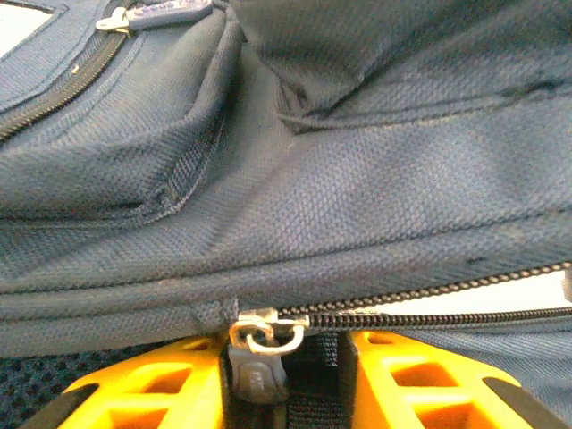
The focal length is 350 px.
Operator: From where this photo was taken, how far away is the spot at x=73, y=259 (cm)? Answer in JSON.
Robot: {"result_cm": 7.0}
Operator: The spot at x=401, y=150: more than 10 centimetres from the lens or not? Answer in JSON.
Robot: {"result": false}
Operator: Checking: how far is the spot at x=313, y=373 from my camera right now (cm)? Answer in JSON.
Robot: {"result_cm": 8.5}
